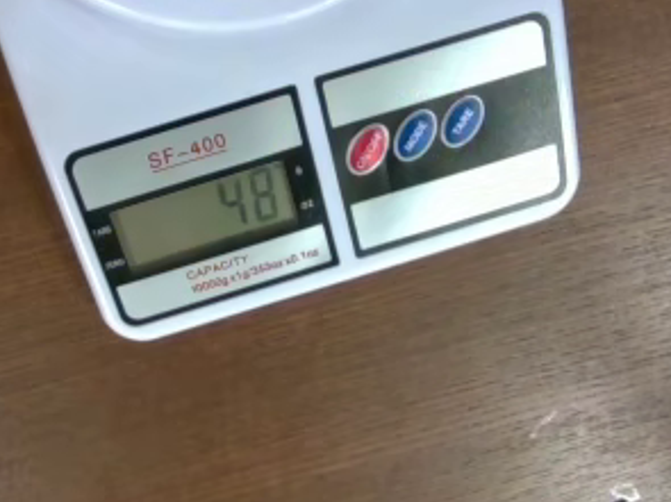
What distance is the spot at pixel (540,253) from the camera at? Looks like 25.9 cm.
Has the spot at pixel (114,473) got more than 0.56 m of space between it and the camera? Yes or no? No
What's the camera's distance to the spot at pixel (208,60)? Its depth is about 20.2 cm.
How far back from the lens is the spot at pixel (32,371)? Around 23.2 cm.
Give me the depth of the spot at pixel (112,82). Looks like 19.8 cm.
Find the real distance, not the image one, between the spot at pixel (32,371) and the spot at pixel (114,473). Straight line: 4.6 cm.
